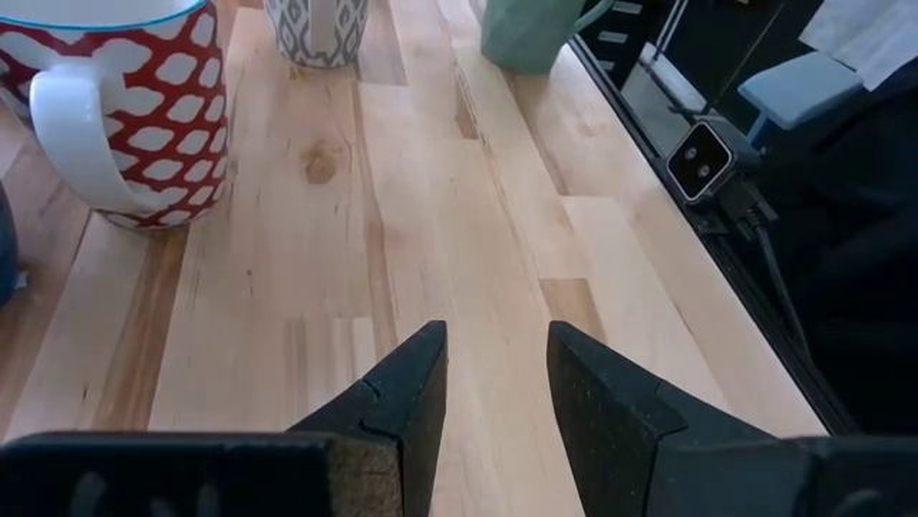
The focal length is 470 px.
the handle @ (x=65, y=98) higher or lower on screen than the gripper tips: higher
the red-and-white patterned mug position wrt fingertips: left: 13.2 centimetres; up: 5.9 centimetres; forward: 7.5 centimetres
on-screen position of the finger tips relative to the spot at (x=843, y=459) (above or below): above
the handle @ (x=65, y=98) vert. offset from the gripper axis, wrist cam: up: 5.5 centimetres
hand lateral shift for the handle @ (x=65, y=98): left: 13.4 centimetres
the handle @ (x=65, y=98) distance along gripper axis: 5.5 centimetres
